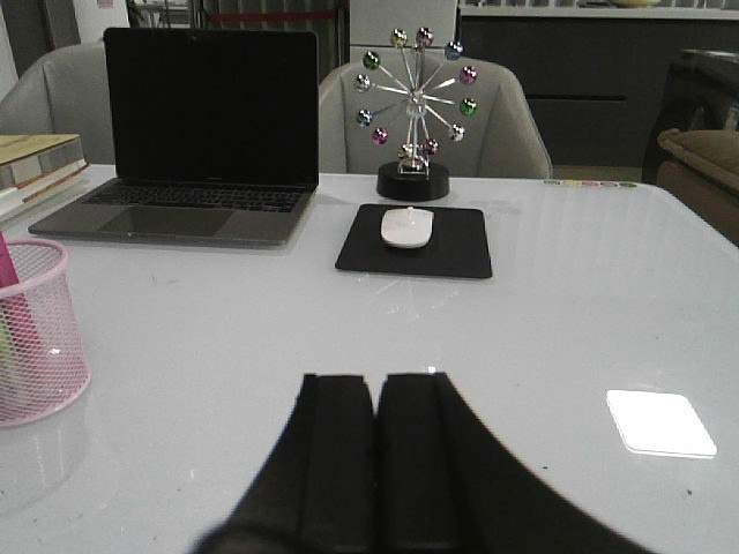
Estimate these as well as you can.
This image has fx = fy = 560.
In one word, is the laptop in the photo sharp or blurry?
Sharp

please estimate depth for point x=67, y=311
36.8 cm, roughly.

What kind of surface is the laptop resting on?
It is resting on a smooth white tabletop.

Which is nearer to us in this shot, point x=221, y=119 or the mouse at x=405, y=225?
Looks like the mouse at x=405, y=225.

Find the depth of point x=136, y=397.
41.2 cm, roughly.

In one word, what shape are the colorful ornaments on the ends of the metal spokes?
Spherical

